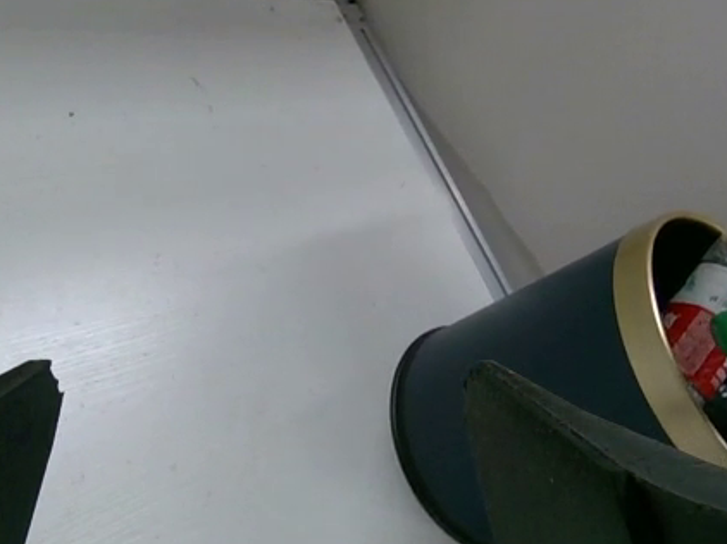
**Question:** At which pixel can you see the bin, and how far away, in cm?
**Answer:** 548,333, 49.7 cm

